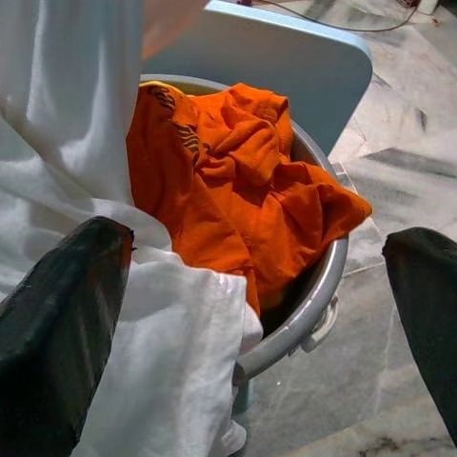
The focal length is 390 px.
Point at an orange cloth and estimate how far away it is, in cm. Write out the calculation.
Position in the image: (251, 213)
Endpoints: (151, 83), (309, 265)
Size in pixels = sqrt((309 - 151)^2 + (265 - 83)^2) = 241 px
Real size: about 19.0 cm
Depth = focal length * real size / size in pixels = 390 * 19.0 / 241 = 30.7 cm
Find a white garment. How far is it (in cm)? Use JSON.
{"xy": [31, 80], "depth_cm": 18.2}
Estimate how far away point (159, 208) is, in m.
0.276
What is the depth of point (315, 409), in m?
0.763
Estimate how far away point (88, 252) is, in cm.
7.7
